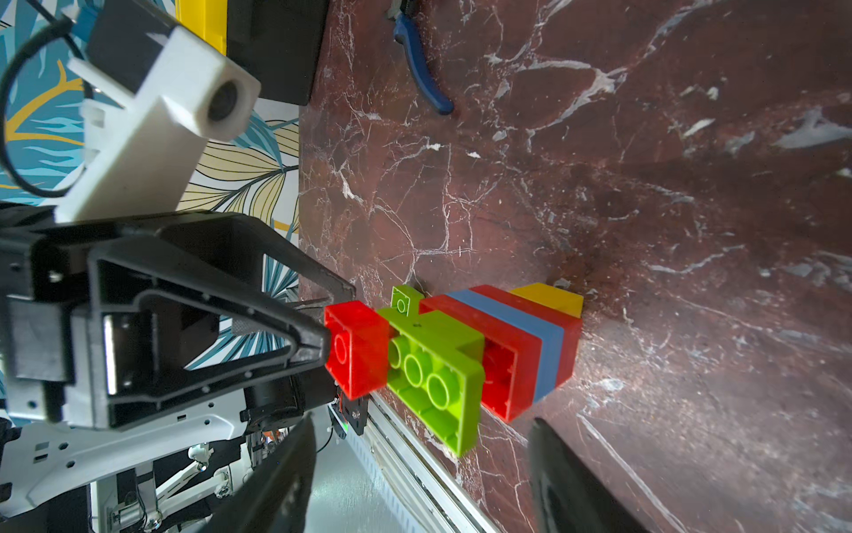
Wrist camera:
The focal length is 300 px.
Robot, how far are your fingertips from the lime-green lego brick @ <436, 374>?
[A] 4.8 cm
[B] 1.1 cm
[C] 2.2 cm
-> C
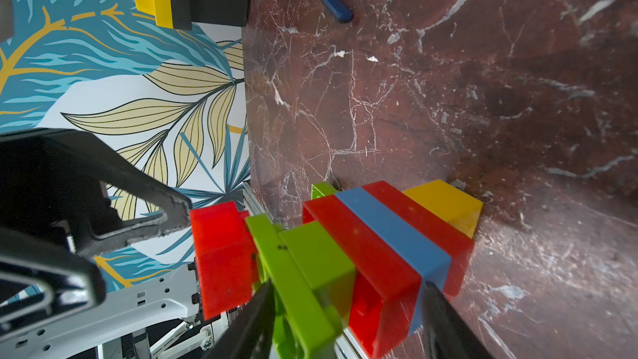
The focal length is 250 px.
Robot, how far are your fingertips from the lime-green lego brick @ <327, 269>? (in cm)
-> 1.4 cm
